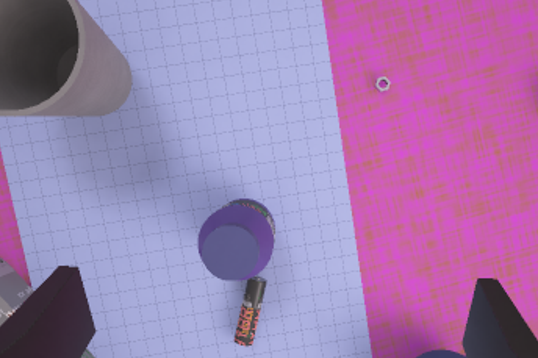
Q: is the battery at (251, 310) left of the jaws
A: Yes.
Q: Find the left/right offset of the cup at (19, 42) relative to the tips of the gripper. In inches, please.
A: Left 6.8 in.
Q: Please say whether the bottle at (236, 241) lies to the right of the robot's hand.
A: No.
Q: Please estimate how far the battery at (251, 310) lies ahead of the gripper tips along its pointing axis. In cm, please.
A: 16.5 cm.
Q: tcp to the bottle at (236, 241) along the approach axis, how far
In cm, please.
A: 11.2 cm.
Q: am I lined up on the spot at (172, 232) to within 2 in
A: No.
